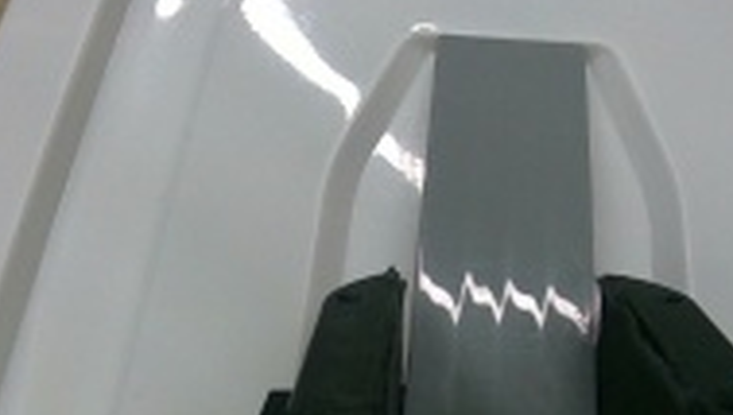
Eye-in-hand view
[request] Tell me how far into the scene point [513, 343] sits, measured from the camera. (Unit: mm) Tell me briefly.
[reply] The camera's distance to point [513, 343] comes out to 119 millimeters.
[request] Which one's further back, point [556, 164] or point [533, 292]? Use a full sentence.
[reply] Of point [556, 164] and point [533, 292], the one sitting further away is point [556, 164].
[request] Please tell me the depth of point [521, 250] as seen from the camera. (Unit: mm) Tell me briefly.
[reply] Point [521, 250] is at a depth of 134 millimeters.
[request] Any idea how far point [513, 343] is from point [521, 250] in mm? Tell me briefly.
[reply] The estimated distance from point [521, 250] to point [513, 343] is 20 millimeters.
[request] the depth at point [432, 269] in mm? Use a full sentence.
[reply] Relative to the camera, point [432, 269] sits at a depth of 133 millimeters.
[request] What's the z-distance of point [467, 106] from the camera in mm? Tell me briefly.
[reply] Point [467, 106] appears at a camera distance of 164 millimeters.
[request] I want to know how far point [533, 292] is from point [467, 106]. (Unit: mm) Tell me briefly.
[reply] Straight-line distance, point [533, 292] to point [467, 106]: 50 millimeters.
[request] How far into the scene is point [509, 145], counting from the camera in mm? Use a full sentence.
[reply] In this image, the depth of point [509, 145] is roughly 155 millimeters.
